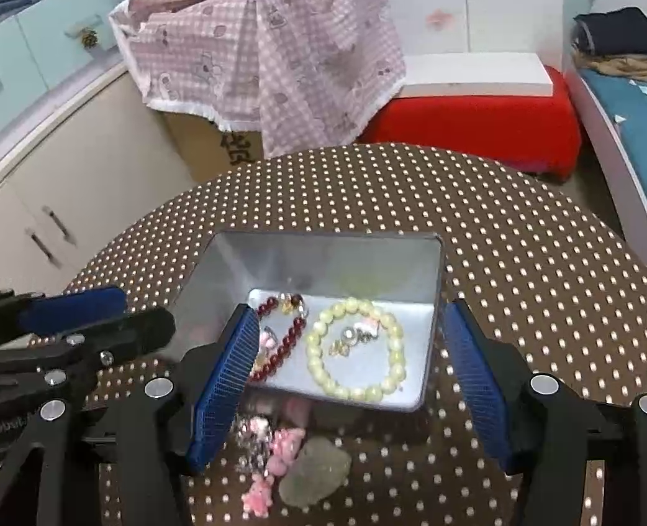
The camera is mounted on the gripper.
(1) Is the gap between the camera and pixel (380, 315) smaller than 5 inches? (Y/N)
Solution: N
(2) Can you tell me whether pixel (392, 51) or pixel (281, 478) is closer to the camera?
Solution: Pixel (281, 478)
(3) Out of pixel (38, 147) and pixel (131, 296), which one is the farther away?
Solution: Pixel (38, 147)
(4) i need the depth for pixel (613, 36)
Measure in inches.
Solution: 31.1 inches
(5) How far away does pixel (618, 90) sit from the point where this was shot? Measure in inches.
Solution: 31.7 inches
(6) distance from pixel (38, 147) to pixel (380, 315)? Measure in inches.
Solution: 34.2 inches
